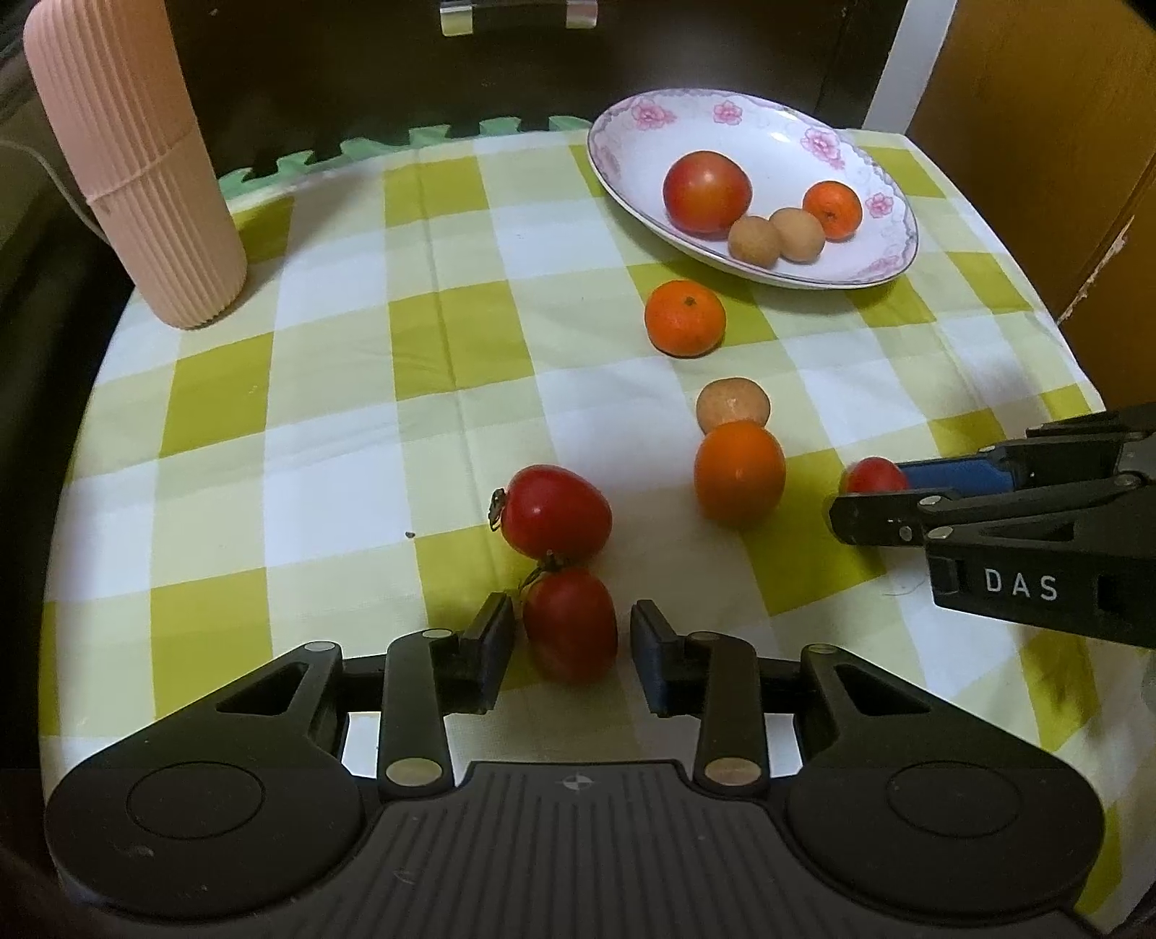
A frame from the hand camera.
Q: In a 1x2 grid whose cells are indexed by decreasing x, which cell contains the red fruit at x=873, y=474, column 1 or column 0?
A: column 0
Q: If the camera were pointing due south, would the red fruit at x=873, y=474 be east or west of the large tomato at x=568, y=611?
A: west
